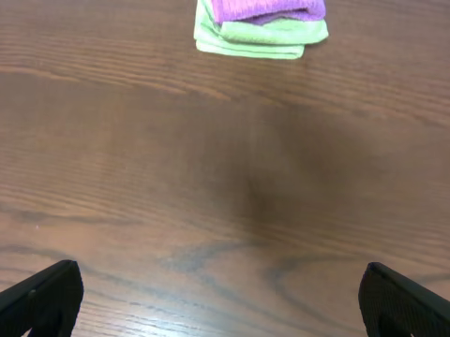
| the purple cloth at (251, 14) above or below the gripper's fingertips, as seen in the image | Above |
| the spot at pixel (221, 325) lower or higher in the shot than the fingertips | Lower |
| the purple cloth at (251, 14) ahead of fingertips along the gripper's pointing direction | 34.8 centimeters |
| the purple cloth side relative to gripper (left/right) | Right |
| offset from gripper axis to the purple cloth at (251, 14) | Right: 4.1 centimeters; up: 7.9 centimeters |
